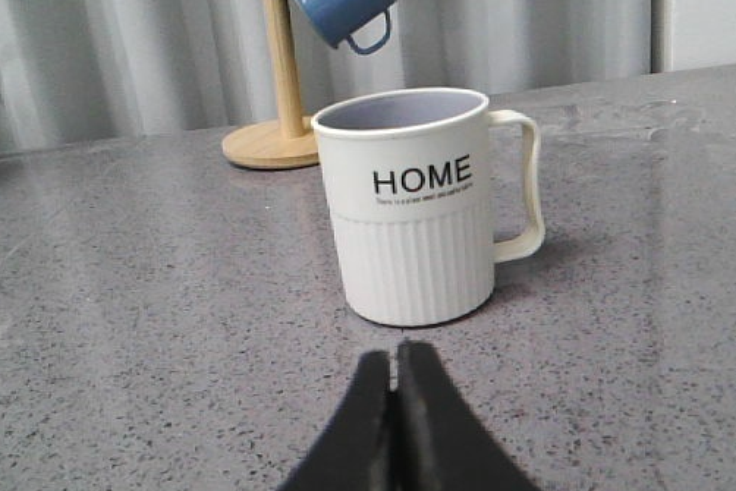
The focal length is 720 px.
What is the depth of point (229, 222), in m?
0.49
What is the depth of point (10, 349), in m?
0.36
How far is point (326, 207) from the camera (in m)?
0.50
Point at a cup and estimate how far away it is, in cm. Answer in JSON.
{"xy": [409, 208], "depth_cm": 31.2}
